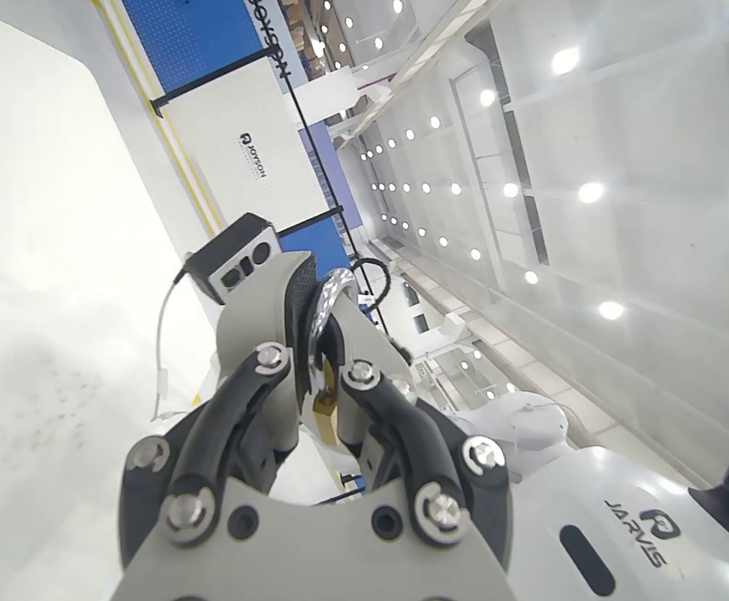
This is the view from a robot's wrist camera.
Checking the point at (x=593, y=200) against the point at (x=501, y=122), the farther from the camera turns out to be the point at (x=501, y=122).
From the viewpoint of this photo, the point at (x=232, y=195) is 9.7 feet away.
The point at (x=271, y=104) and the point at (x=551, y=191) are 12.7 feet apart.
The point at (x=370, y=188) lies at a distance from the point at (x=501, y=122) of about 11.9 feet.
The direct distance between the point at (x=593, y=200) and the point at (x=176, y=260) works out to 16.3 feet.
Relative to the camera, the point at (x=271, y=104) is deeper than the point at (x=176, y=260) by 6.9 feet.
